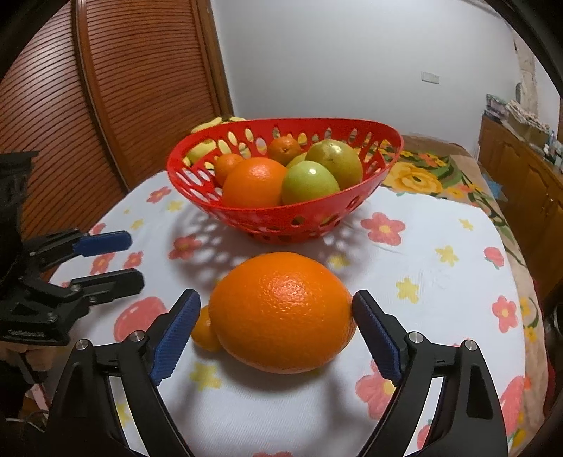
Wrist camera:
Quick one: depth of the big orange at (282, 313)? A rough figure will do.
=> 10 cm, roughly.
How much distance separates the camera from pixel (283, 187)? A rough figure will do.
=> It's roughly 18 cm from the lens.
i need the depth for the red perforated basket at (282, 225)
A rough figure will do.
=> That's 16 cm.
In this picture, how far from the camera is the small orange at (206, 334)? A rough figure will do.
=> The depth is 14 cm.
